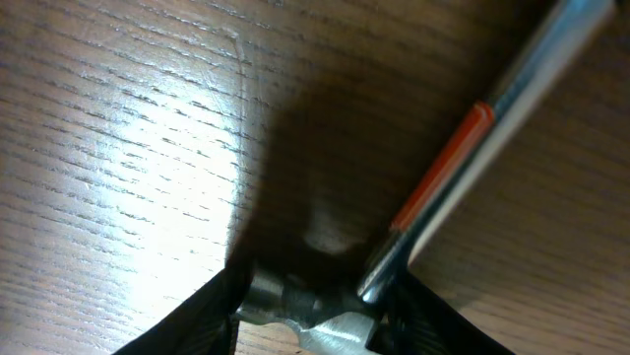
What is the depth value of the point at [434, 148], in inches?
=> 3 in
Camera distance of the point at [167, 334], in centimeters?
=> 6 cm
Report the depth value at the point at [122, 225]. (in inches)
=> 4 in
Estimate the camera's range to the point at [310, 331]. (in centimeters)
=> 9 cm
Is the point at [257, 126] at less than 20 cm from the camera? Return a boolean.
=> true
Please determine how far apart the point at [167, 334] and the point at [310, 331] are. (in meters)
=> 0.04 m
